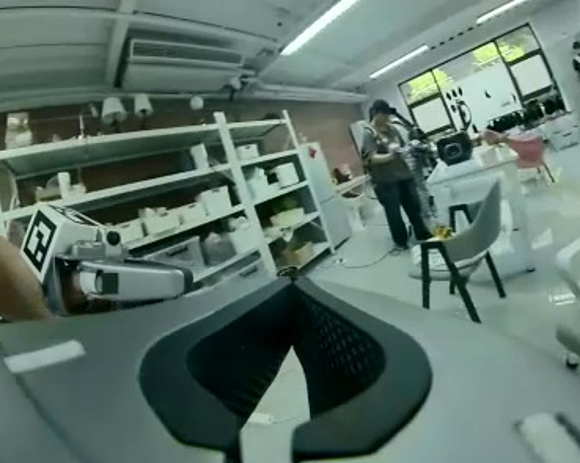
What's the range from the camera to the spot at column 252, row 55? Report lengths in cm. approx. 254 cm
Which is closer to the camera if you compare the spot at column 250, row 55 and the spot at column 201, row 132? the spot at column 201, row 132
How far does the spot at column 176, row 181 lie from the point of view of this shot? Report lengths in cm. approx. 197 cm
